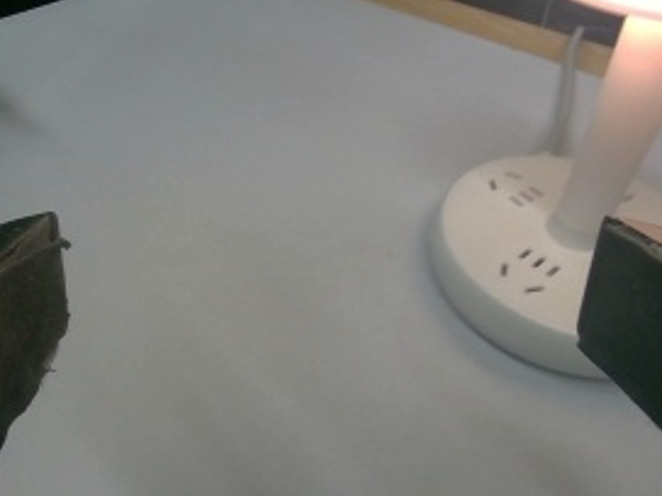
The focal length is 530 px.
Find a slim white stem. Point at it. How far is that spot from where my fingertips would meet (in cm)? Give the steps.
Where the fingertips would meet: pixel (308, 234), depth ~ 11.2 cm
Slim white stem: pixel (655, 52), depth ~ 16.6 cm
Ahead = object depth - fingertip depth = 16.6 - 11.2 = 5.4 cm
Right of the fingertips ~ 11.4 cm
Down from the fingertips ~ -5.5 cm
Total distance = sqrt(ahead**2 + right**2 + down**2) = sqrt(5.4**2 + 11.4**2 + (-5.5)**2) = 13.8 cm
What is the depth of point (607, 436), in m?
0.195
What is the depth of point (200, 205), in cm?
30.3
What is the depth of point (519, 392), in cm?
20.9
